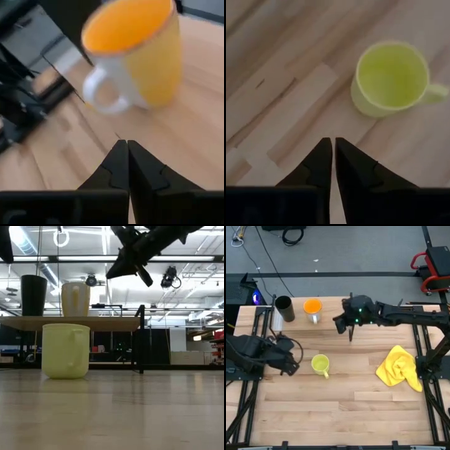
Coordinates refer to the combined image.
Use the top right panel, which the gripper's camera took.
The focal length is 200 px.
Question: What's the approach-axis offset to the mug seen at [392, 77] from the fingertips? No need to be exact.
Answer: Approx. 0.22 meters

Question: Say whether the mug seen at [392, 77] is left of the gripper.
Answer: No

